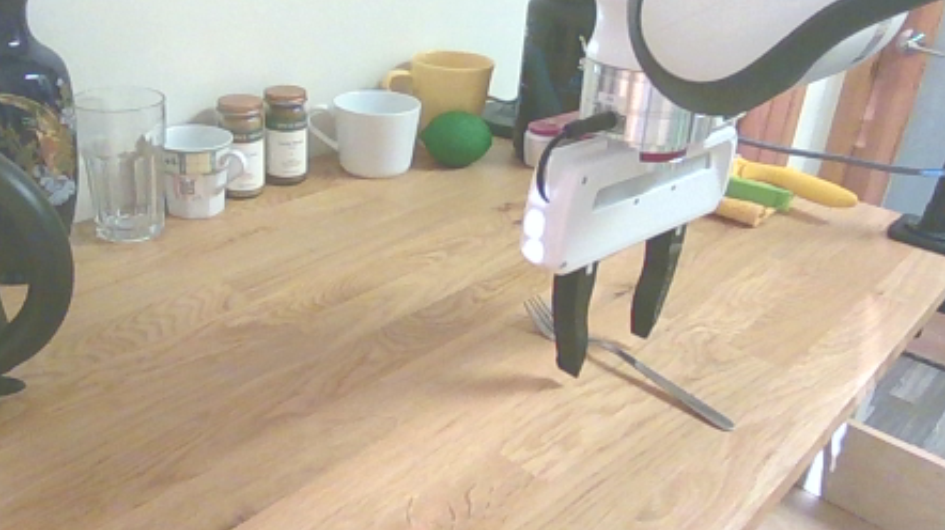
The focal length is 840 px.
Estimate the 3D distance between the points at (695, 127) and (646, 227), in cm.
8.3
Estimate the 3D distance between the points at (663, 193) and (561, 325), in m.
0.117
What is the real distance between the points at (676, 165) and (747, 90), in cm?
19.3
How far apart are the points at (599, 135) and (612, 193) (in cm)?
3.9
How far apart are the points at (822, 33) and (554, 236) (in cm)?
19.8
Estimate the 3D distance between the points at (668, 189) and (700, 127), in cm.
6.3
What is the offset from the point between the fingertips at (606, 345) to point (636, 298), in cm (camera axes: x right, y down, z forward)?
2.8, -3.4, 1.8
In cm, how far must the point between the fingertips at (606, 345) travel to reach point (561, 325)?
6.1
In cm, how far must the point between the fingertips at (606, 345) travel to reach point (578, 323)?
6.9
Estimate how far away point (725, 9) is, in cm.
38.0
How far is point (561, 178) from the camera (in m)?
0.513
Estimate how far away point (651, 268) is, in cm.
63.8
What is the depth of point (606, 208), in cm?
54.1
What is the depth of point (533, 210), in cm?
53.1
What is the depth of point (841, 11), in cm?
35.8
